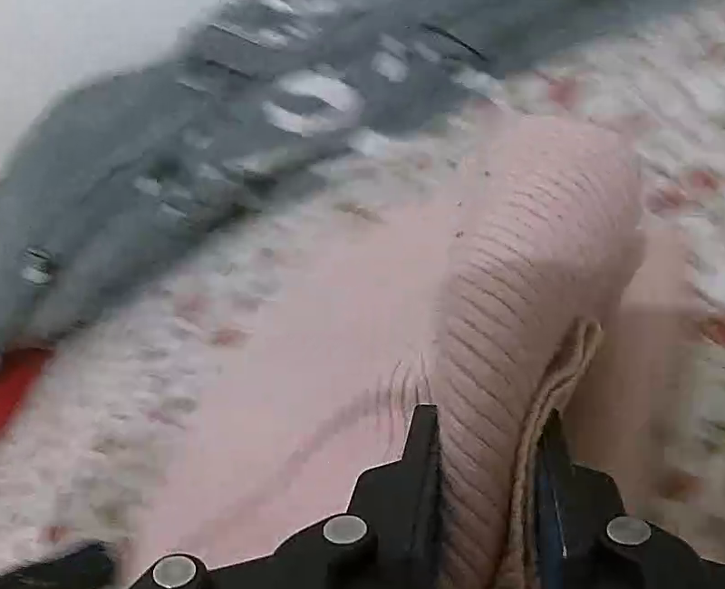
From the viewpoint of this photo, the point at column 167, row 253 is 29.1 inches away.
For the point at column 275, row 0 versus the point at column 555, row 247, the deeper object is the point at column 275, row 0.
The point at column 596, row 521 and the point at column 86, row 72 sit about 46.8 inches from each other.
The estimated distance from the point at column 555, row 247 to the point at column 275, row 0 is 28.7 inches.
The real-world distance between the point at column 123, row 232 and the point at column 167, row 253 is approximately 2.7 inches.
